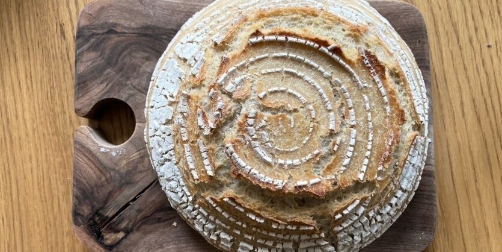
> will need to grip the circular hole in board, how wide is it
1.5 inches.
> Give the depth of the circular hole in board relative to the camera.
21.5 inches.
